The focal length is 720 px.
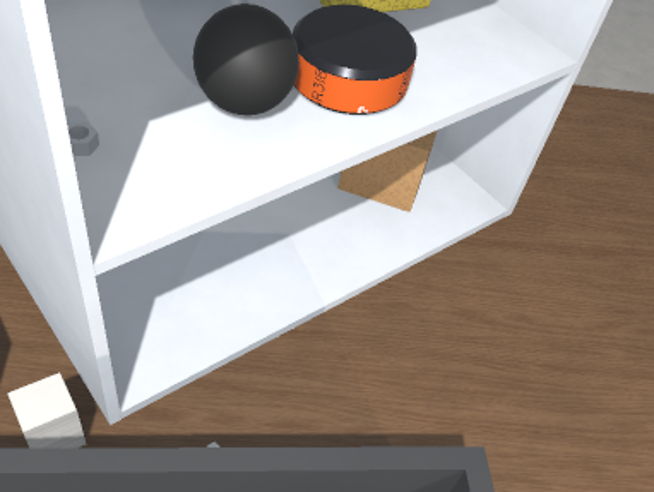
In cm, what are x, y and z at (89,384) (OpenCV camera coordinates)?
(-16.9, 9.8, 50.1)

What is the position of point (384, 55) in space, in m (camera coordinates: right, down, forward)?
(0.037, -0.124, 0.482)

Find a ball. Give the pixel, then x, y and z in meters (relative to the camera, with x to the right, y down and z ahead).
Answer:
[245, 59], at (-0.048, -0.109, 0.429)

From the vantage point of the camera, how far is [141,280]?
22.75 inches

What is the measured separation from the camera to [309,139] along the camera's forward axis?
1.544 feet

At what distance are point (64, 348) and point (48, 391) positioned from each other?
0.082m

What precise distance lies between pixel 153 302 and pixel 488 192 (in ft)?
1.108

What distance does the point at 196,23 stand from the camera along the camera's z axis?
542 millimetres

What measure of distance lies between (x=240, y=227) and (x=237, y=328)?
109mm

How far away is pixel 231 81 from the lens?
435 millimetres

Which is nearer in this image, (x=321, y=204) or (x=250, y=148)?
(x=250, y=148)

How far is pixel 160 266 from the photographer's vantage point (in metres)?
0.590

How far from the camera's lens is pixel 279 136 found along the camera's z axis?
0.469 metres

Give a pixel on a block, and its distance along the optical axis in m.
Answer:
[48,415], 0.444 m

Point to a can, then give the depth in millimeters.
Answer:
[353,59], 475 millimeters

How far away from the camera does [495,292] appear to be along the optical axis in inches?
24.89

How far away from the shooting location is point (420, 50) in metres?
0.556

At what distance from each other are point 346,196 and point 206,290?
171mm
